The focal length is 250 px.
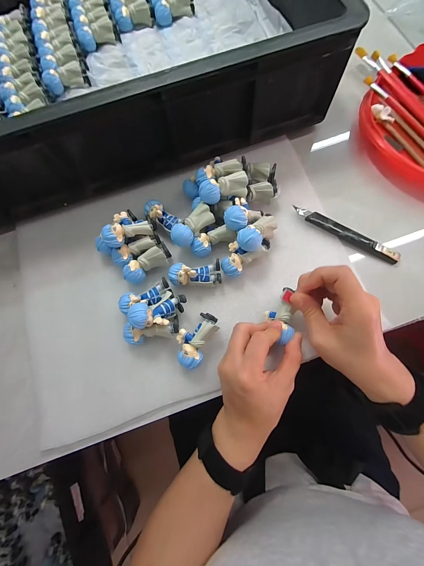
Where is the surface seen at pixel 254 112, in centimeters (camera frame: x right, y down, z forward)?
(5.3, -21.7, 31.3)

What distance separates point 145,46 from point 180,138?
0.21 metres

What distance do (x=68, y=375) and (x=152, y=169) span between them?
0.938ft

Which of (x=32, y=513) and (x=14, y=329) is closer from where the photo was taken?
(x=14, y=329)

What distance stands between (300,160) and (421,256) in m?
0.20

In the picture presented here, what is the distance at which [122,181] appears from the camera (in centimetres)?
35.1

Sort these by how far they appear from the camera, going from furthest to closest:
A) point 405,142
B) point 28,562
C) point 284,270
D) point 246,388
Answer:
point 28,562 > point 405,142 > point 284,270 > point 246,388

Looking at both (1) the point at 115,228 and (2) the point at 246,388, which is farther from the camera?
(1) the point at 115,228

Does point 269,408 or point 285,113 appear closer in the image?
point 269,408

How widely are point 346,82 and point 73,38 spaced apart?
417 millimetres

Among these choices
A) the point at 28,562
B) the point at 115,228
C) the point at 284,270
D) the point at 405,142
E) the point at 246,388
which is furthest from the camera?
the point at 28,562

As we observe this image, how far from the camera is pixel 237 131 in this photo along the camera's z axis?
32.7 cm

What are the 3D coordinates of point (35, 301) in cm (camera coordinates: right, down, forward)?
(-22.2, 2.3, 30.9)

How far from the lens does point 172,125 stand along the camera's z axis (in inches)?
11.43

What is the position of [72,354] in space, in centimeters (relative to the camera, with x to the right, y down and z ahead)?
(-16.4, 8.5, 29.0)

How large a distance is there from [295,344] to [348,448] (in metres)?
0.22

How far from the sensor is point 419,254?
30.5cm

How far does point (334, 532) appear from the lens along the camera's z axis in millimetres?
220

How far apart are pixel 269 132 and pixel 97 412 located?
1.392ft

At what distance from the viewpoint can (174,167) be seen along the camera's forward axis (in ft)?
1.15

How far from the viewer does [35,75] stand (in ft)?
1.14

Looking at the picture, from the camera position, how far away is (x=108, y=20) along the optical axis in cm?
36.4

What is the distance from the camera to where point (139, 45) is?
0.38 meters
